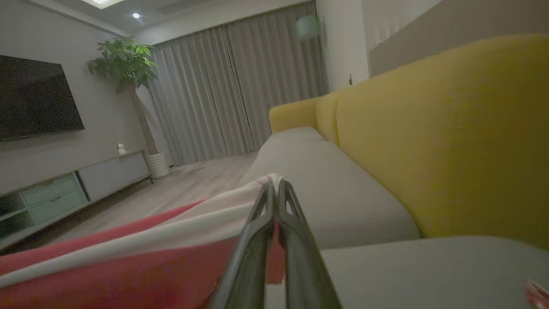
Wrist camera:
Between the spot at pixel (366, 223) and the spot at pixel (194, 120), the nearer to the camera turns out to be the spot at pixel (366, 223).
The real-world distance between the spot at pixel (366, 223) and the spot at pixel (194, 120) is approximately 3721 millimetres.
The distance between the lens and the spot at pixel (91, 112) is 2470 millimetres.
